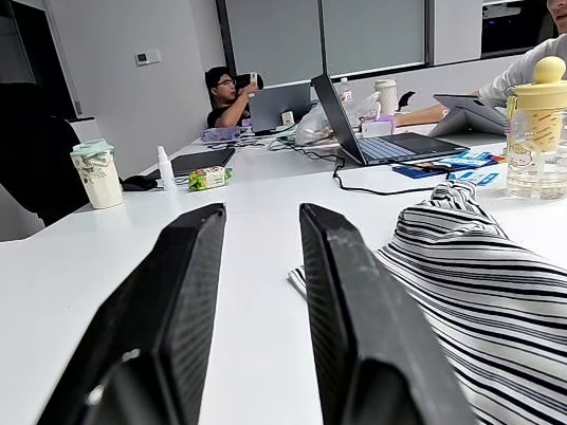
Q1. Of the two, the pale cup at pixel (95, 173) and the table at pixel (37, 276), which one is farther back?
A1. the pale cup

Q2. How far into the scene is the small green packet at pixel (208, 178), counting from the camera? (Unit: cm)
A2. 76.0 cm

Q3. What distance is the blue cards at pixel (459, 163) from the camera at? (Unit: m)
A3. 0.666 m

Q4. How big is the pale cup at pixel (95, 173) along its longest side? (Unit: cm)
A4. 14.6 cm

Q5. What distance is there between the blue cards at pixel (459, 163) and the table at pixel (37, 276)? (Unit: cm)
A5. 78.3 cm

